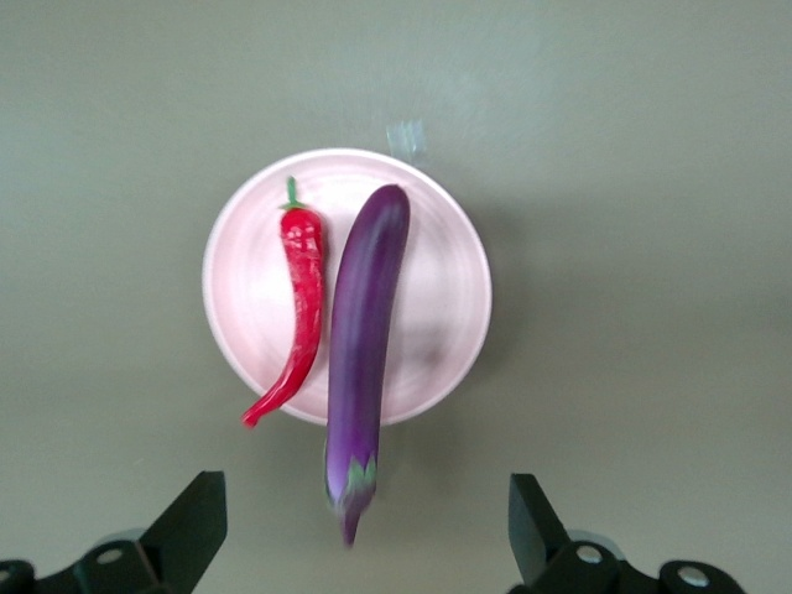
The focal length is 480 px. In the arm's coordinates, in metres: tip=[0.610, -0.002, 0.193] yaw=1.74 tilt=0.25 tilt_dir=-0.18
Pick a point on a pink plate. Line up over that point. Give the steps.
Pink plate: at (433, 285)
Going straight down, the gripper lands at: (407, 306)
Error right in the image ≈ 0.019 m
Error up in the image ≈ 0.015 m
Image right, in the arm's axes = (cos(yaw), sin(yaw)) = (cos(1.74), sin(1.74)) = (-0.168, 0.986)
Image up, in the arm's axes = (-sin(yaw), cos(yaw)) = (-0.986, -0.168)
Move = error right × image right + error up × image up = 0.019 × (-0.168, 0.986) + 0.015 × (-0.986, -0.168) = (-0.018, 0.016) m
New position = tip + move = (0.610, -0.002) + (-0.018, 0.016) = (0.592, 0.014) m
Length of the move = √((-0.018)² + 0.016²) = 0.024 m
Lined up already (within 0.02 m)? 0.024 ≥ 0.02, so no
